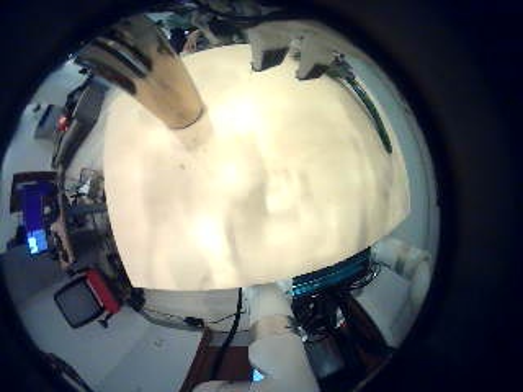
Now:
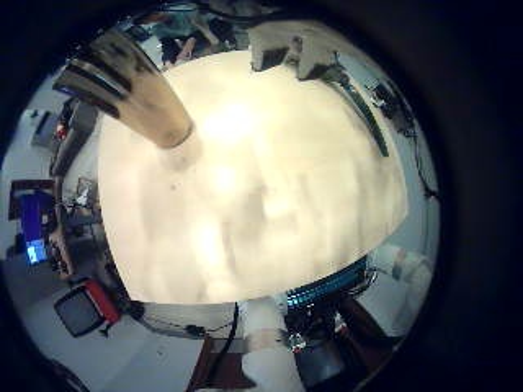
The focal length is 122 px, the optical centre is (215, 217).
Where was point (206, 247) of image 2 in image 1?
[213, 230]
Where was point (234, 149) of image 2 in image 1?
[244, 134]
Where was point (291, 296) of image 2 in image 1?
[295, 285]
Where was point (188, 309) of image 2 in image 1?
[188, 300]
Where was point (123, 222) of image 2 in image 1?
[128, 206]
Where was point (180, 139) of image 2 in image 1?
[192, 120]
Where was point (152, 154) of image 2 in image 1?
[163, 135]
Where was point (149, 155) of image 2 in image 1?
[159, 137]
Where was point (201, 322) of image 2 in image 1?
[201, 314]
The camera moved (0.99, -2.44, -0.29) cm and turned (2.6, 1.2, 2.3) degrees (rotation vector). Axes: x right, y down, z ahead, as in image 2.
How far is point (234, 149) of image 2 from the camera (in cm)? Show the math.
Match in image 1: (244, 134)
Lens distortion: too large to triangulate
Depth by eye ≈ 22.7 cm
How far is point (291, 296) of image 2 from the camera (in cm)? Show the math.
Match in image 1: (295, 285)
Lens distortion: too large to triangulate
Depth by eye ≈ 28.0 cm
